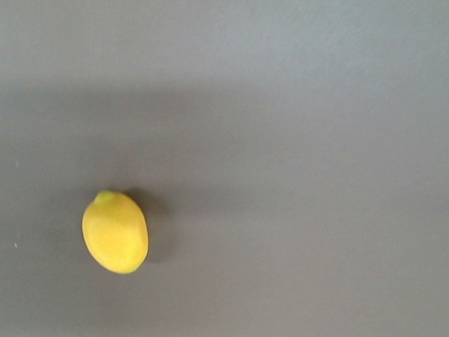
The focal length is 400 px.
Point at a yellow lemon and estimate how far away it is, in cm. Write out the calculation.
Position in the image: (114, 221)
Edges: (115, 192), (115, 271)
Size in the image = 271 − 192 = 79 px
Actual size ≈ 8.4 cm
Depth = focal length × actual size / size in the image = 400 × 8.4 / 79 = 42.5 cm
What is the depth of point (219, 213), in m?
0.451
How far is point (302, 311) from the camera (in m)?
0.489
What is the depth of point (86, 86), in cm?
40.9
